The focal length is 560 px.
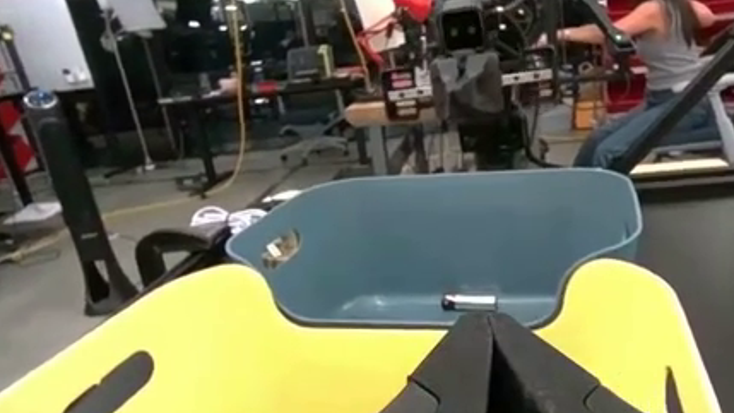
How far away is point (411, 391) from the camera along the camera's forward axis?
71 millimetres

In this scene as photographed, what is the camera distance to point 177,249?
2.878 feet

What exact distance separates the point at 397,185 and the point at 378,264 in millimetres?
98

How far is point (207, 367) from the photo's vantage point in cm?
35.4

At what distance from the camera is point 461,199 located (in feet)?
1.921

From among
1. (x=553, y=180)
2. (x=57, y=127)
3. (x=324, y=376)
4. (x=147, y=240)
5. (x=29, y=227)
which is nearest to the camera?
(x=324, y=376)

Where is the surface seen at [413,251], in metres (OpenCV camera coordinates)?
(0.053, 0.050, 0.622)

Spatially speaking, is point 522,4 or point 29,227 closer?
point 522,4

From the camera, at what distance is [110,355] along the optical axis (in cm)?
30.0

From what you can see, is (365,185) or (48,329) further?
(48,329)

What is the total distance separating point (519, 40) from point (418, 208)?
239 millimetres

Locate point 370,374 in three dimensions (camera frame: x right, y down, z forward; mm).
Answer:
(3, 106, 347)

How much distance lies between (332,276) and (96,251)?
8.117 feet

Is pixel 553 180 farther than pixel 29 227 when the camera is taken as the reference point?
No

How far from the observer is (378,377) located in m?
0.345

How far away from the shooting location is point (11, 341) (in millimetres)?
2574

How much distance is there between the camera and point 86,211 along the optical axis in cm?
271.0

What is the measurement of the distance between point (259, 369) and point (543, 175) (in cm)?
33.4

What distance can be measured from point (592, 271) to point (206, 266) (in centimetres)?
66.6

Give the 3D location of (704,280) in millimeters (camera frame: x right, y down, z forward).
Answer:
(380, 82, 577)

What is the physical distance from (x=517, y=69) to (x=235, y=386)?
1.582 ft

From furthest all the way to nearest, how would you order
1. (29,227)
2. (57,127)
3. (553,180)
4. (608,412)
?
(29,227)
(57,127)
(553,180)
(608,412)

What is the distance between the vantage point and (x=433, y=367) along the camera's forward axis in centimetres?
7.7
